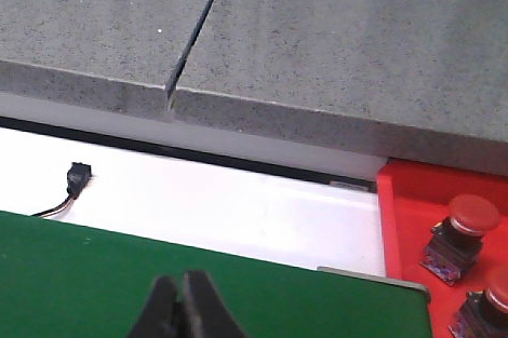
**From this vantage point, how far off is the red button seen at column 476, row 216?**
about 0.424 m

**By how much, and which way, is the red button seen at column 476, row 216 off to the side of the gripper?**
right 0.232 m

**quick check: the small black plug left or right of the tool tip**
left

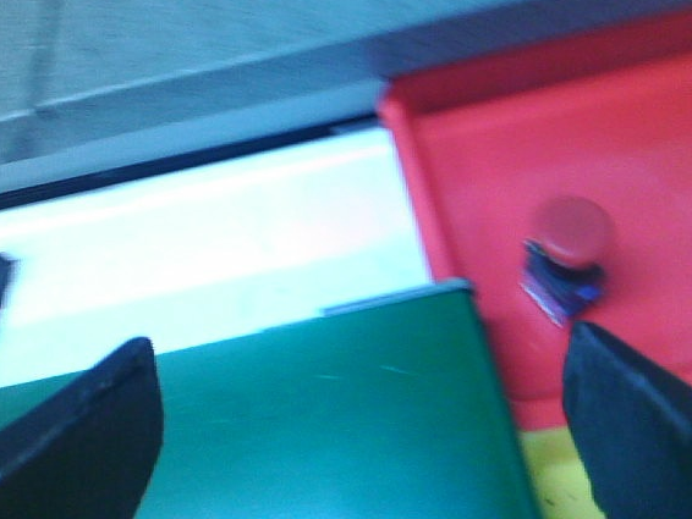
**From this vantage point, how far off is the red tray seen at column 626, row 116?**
about 0.426 m

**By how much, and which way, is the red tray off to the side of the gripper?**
right 0.185 m

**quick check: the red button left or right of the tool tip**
right

